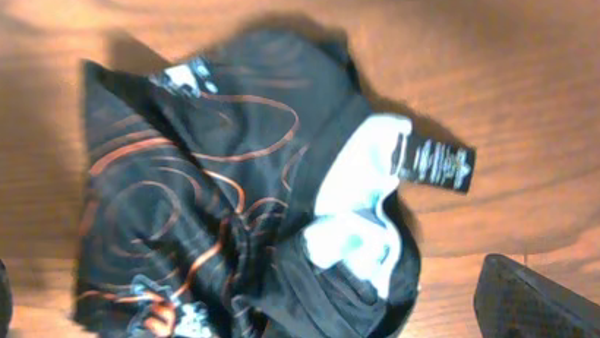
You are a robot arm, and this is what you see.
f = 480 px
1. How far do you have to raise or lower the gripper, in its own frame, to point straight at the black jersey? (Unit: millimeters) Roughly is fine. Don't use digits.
down by one hundred fifty-two millimetres
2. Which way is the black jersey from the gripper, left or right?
left
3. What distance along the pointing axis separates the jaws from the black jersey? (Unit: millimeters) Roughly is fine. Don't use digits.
one hundred forty-four millimetres
